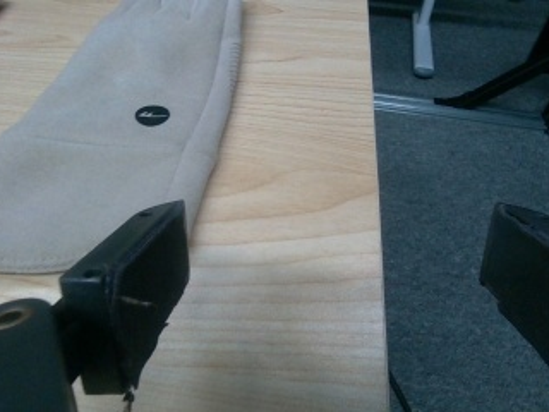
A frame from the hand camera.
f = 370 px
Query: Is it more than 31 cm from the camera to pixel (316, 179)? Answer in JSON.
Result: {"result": false}
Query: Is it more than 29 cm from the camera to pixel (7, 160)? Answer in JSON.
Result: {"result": false}
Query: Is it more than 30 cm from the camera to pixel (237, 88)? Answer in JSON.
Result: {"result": false}
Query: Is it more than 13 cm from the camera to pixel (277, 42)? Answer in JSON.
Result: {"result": true}
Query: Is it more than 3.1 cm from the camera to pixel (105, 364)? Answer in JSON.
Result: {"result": true}
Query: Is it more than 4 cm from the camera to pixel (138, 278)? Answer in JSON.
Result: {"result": true}
